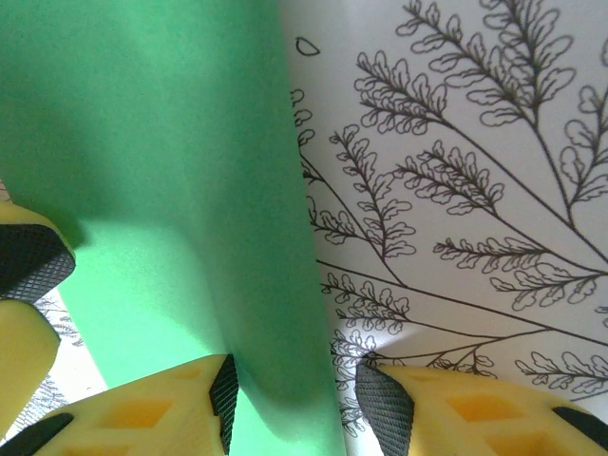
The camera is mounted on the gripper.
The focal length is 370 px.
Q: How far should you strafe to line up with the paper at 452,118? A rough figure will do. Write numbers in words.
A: Two centimetres to the right.
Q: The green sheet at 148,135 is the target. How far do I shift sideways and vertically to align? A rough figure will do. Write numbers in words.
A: Three centimetres to the left and six centimetres up.
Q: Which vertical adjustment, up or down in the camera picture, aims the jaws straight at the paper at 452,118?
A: Up.
